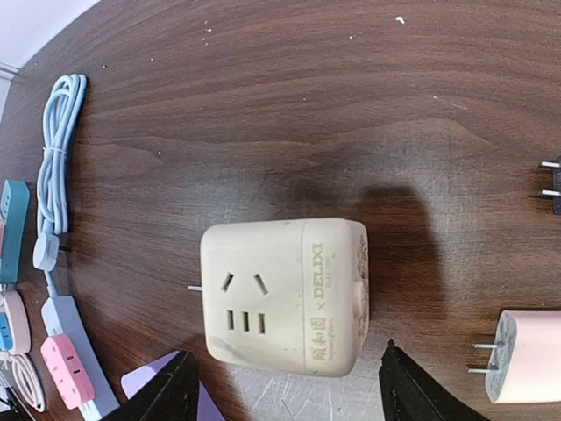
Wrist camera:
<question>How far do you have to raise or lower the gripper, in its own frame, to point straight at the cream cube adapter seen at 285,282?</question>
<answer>Go 1.0 in up.</answer>
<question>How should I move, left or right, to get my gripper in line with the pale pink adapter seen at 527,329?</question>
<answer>Right, judging by the image.</answer>
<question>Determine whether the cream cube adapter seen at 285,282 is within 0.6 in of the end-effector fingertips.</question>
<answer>No</answer>
